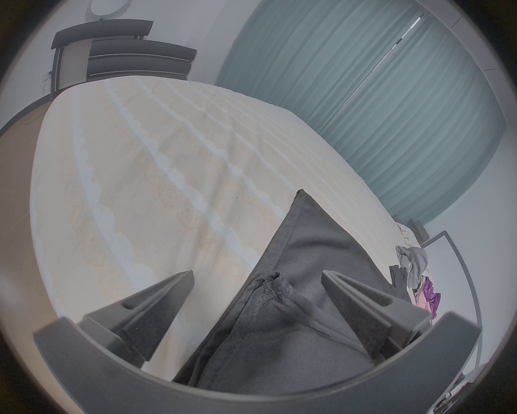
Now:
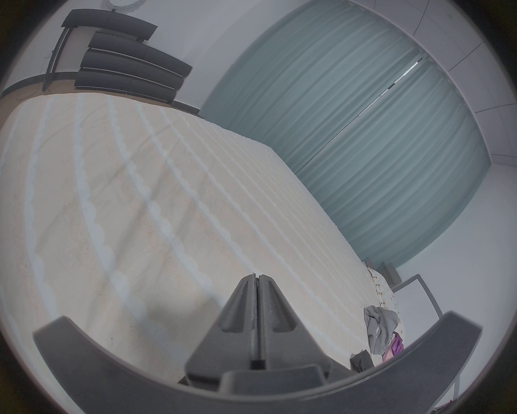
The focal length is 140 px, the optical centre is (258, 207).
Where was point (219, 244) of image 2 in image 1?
[284, 161]
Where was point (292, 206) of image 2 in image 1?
[322, 154]
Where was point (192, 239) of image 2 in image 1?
[268, 155]
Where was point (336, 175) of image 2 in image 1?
[359, 132]
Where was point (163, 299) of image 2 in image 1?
[263, 180]
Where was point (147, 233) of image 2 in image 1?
[241, 148]
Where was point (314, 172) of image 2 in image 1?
[336, 131]
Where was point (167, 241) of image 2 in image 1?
[254, 153]
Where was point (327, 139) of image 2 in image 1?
[344, 97]
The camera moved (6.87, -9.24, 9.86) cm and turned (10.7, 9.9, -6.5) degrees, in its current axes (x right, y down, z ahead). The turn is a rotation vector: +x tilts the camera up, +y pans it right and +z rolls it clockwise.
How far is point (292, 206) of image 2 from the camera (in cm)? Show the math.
Same point in image 1: (322, 154)
Lens distortion: too large to triangulate
Estimated depth ~ 55.0 cm
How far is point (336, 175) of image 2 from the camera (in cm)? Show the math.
Same point in image 1: (359, 132)
Lens distortion: too large to triangulate
Estimated depth ~ 127.9 cm
